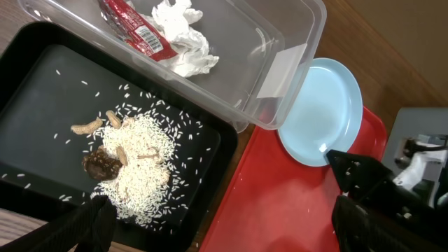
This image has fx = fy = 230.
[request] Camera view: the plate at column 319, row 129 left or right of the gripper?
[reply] right
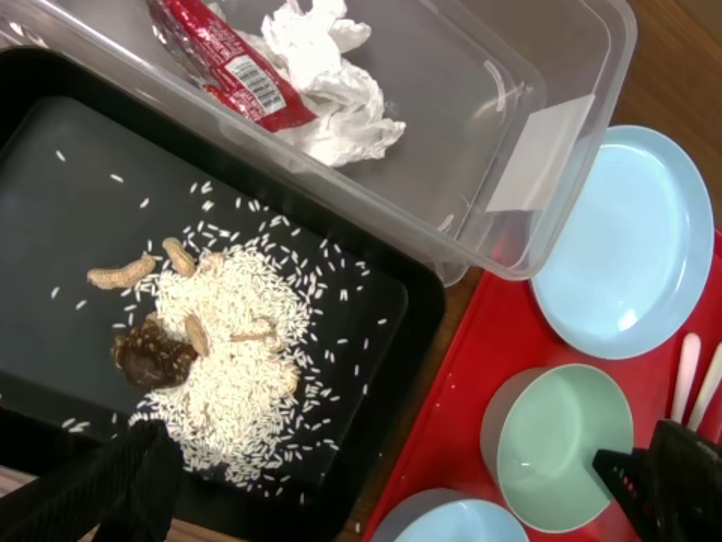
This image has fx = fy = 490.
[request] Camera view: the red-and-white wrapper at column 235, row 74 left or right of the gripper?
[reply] left
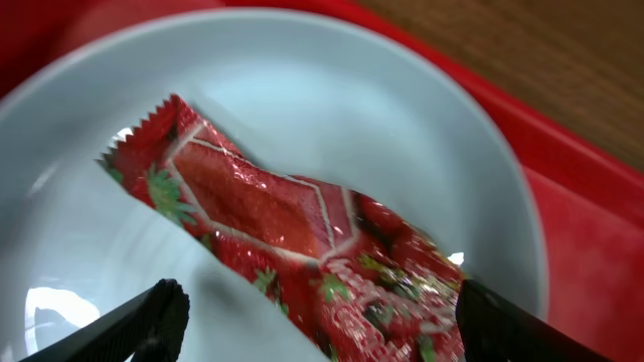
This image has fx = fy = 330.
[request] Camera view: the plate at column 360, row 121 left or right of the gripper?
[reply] right
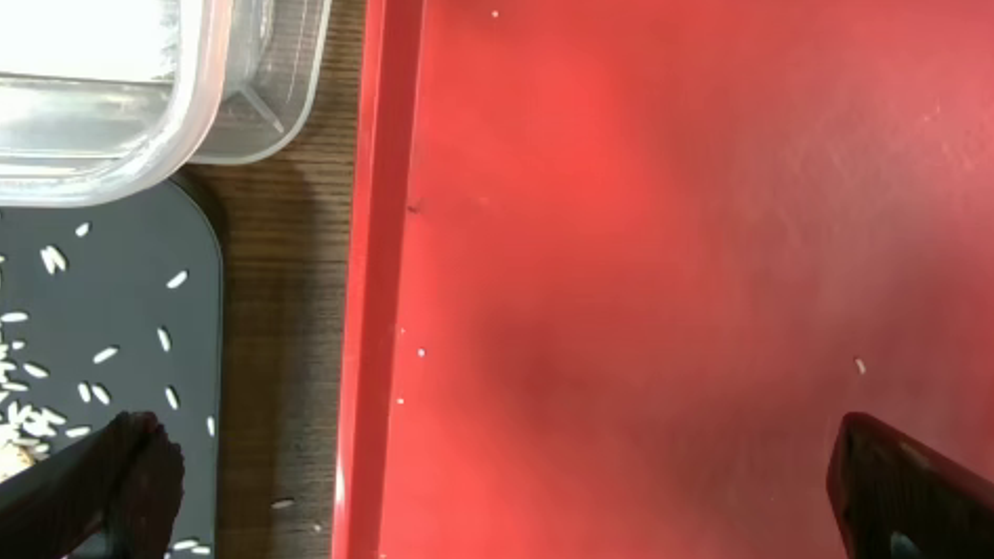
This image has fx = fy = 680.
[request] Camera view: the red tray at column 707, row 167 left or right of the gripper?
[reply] right
